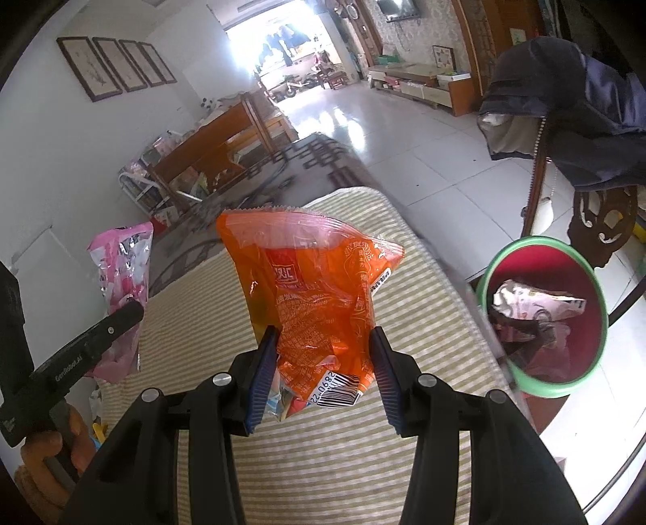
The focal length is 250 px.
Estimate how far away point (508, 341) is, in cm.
31.8
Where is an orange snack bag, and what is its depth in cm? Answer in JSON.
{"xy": [308, 272], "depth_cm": 11.1}
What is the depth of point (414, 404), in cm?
6.6
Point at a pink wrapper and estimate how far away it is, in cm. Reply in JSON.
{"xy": [120, 254], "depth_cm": 16.3}
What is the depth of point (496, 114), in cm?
36.2
